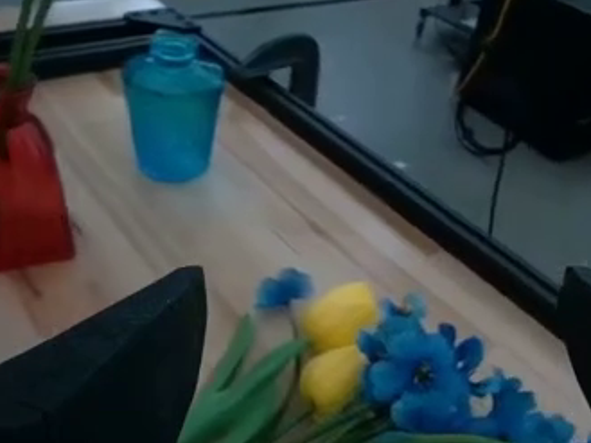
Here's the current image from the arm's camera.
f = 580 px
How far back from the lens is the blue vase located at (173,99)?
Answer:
391 mm.
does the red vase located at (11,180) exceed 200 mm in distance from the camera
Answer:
Yep.
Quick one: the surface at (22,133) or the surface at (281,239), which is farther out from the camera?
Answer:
The surface at (281,239).
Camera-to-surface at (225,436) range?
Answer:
269 mm.
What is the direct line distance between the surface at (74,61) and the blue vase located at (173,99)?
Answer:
200 mm.
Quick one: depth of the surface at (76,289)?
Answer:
345 mm.
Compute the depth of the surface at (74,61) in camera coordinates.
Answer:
538 mm.
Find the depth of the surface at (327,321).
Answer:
312 mm.
